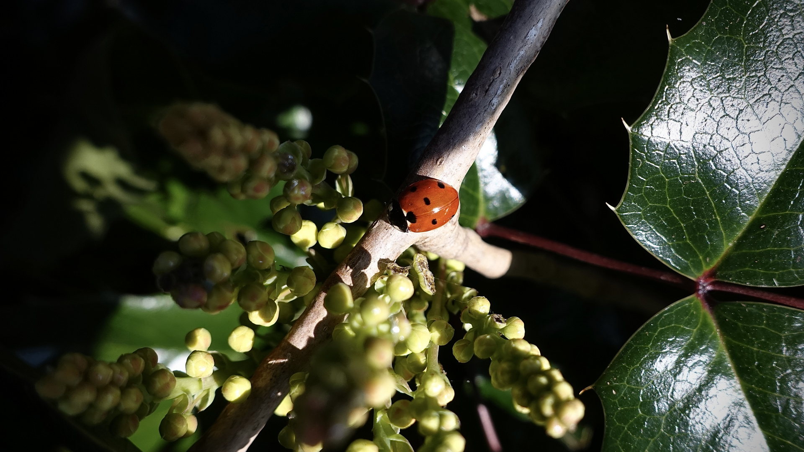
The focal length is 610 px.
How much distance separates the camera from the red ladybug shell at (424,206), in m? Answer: About 0.060 m from the camera.
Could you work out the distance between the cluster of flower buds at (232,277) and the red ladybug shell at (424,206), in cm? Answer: Estimated: 2.0 cm.
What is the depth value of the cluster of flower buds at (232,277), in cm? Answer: Looks like 5.7 cm.
